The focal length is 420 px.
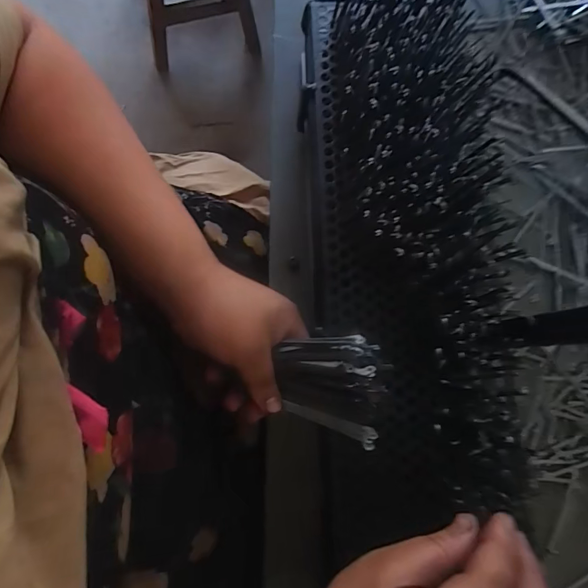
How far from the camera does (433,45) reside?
0.321 meters

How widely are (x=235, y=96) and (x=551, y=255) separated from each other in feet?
2.620

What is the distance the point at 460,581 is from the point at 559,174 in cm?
40.7

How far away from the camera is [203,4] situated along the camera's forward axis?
0.860m

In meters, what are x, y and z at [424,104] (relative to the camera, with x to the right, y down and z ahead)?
(0.096, -0.140, 0.311)

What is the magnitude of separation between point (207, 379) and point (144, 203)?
13.8 centimetres

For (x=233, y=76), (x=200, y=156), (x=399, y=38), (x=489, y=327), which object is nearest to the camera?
(x=489, y=327)

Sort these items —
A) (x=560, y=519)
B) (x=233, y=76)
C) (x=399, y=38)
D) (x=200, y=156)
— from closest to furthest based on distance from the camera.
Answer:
(x=399, y=38)
(x=560, y=519)
(x=200, y=156)
(x=233, y=76)

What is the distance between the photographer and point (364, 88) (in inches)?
12.42

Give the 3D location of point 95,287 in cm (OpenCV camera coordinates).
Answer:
(-12.2, -0.4, 25.2)

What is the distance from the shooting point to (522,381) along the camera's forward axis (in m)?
0.405

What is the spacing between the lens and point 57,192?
0.828 feet

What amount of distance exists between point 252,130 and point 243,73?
4.99 inches

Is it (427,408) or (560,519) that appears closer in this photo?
(427,408)

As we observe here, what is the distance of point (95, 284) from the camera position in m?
0.253

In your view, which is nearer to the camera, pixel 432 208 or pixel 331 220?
pixel 432 208

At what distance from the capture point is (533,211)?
0.440 metres

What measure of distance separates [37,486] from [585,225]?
50.8 centimetres

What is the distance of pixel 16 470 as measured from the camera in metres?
0.191

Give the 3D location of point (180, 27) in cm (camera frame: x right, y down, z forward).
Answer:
(-24.8, -58.0, 88.3)

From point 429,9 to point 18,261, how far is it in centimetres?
34.4

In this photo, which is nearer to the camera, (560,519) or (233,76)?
(560,519)

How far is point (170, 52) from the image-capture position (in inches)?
35.75
